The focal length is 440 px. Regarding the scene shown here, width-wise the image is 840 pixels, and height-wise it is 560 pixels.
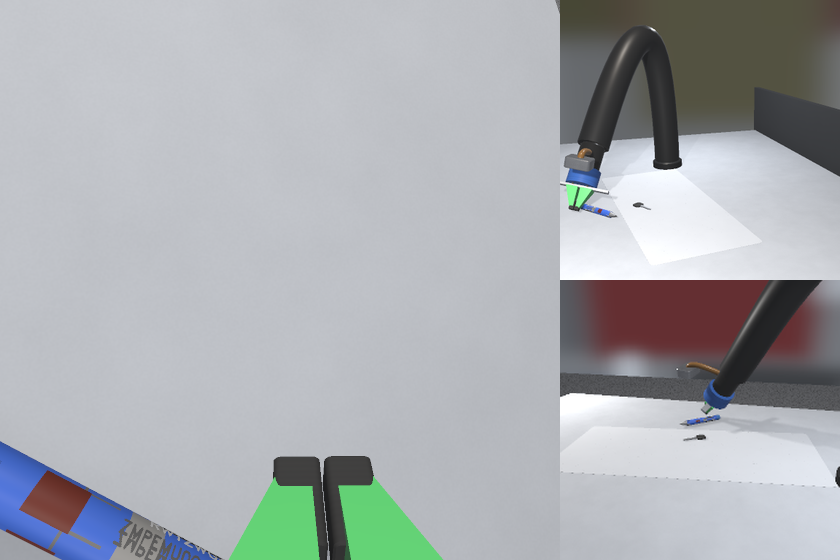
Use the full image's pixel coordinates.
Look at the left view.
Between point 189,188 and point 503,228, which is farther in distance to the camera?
point 503,228

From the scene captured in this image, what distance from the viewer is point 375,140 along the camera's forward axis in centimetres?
13.5

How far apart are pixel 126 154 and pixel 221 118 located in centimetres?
2.9

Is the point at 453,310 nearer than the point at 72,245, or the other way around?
the point at 72,245

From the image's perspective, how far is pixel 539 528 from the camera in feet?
0.44

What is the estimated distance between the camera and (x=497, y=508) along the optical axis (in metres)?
0.13

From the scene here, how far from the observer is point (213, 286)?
121mm

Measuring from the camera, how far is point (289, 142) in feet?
0.42

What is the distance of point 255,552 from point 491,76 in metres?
0.15

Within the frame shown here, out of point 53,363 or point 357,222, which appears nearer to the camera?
point 53,363

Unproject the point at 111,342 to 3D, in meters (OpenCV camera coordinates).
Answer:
(-0.044, 0.016, 0.114)

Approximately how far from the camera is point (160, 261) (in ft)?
0.39

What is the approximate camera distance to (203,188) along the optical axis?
0.402ft

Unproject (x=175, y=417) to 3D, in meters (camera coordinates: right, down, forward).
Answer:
(-0.027, 0.036, 0.115)

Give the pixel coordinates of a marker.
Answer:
[79,518]

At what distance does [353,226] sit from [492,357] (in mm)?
60

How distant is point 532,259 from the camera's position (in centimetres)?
14.3

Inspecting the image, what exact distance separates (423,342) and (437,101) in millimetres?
77
